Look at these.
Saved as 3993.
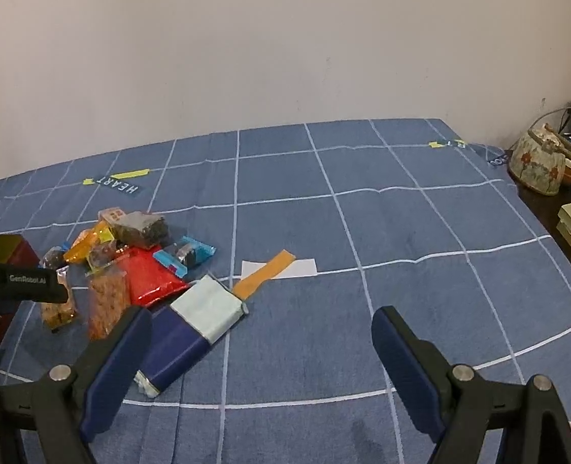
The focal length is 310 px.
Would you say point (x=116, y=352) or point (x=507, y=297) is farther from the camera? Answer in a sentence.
The more distant is point (x=507, y=297).
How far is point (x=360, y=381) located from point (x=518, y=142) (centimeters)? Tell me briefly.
Around 60.3 cm.
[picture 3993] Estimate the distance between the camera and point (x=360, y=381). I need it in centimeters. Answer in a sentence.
Its depth is about 21.6 cm.
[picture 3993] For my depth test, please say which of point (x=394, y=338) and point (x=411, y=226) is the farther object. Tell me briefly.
Farther: point (x=411, y=226)
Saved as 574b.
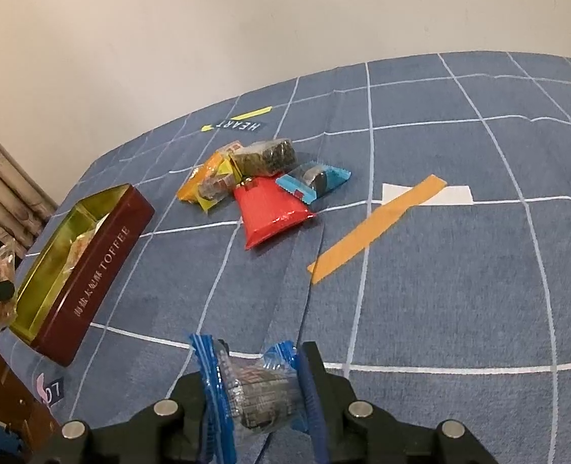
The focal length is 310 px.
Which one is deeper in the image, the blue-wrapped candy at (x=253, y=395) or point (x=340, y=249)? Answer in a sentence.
It would be point (x=340, y=249).
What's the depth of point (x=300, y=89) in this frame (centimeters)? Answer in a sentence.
Point (x=300, y=89) sits about 47.8 cm away.
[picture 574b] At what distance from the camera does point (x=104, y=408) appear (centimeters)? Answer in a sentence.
Point (x=104, y=408) sits about 19.8 cm away.
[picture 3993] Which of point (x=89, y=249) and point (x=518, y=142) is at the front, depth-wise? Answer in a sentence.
Point (x=89, y=249) is nearer the lens.
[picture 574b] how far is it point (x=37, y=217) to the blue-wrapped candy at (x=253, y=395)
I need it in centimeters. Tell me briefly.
Approximately 137.1 cm.
